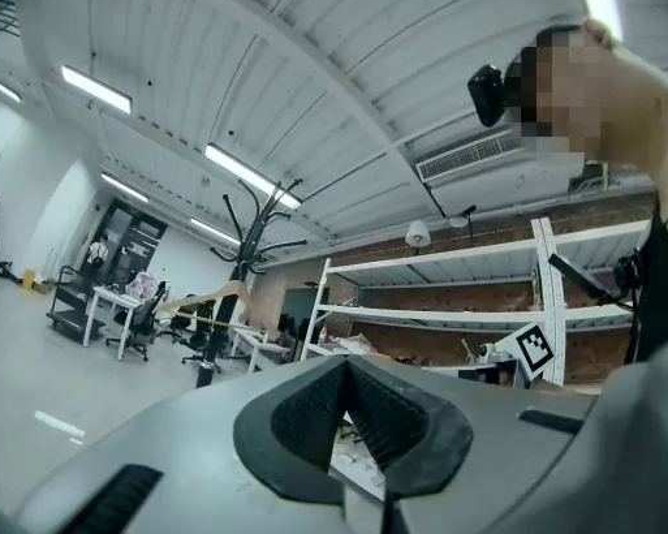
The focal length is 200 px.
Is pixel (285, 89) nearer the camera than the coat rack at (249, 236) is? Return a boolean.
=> False
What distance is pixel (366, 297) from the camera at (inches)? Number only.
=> 96.7
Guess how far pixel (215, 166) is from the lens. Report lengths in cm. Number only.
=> 231.3
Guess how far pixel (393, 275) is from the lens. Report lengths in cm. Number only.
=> 189.4
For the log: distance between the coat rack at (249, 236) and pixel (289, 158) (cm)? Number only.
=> 179.2
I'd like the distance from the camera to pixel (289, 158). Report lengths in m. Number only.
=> 2.074
